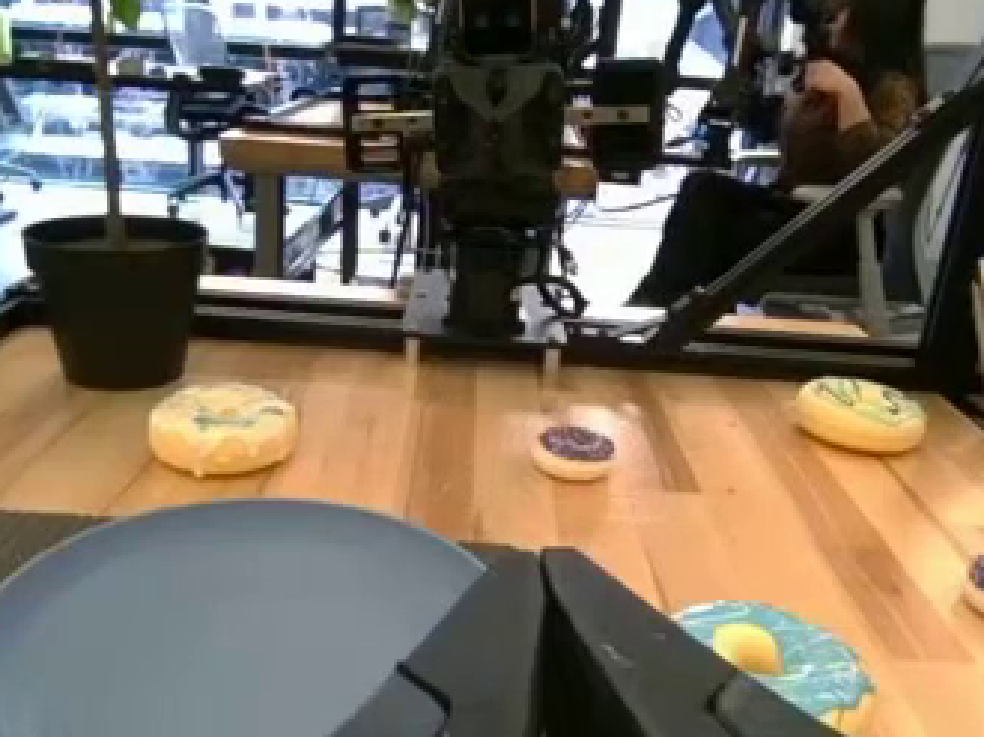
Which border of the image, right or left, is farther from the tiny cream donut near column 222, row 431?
right
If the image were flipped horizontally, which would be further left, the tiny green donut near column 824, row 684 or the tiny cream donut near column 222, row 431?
the tiny green donut
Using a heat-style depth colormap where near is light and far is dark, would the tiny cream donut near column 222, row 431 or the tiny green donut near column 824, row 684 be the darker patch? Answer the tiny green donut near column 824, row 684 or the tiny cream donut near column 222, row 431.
the tiny cream donut
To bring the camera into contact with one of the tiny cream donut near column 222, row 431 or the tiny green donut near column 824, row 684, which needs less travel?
the tiny green donut
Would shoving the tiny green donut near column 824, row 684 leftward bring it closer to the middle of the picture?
yes
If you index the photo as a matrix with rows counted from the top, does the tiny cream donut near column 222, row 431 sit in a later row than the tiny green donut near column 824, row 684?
no
